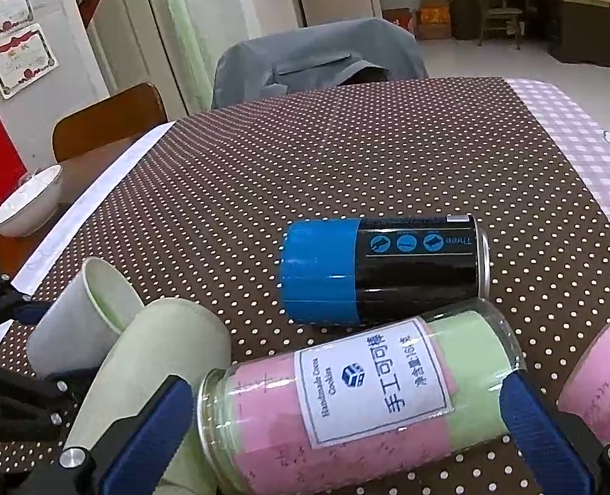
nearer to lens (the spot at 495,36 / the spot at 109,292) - the spot at 109,292
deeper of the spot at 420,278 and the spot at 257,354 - the spot at 257,354
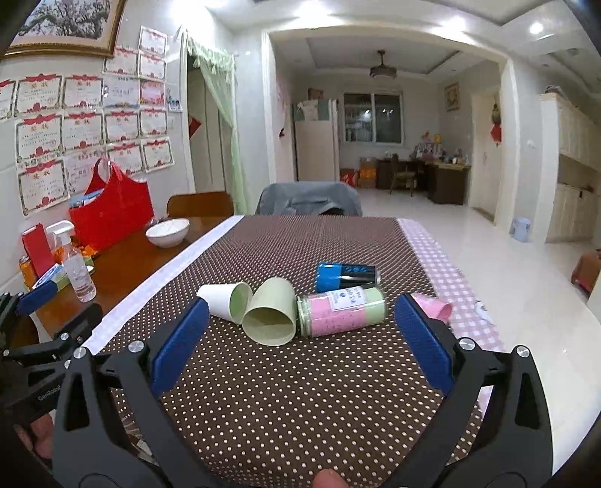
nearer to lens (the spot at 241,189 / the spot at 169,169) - the spot at 169,169
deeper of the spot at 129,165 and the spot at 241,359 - the spot at 129,165
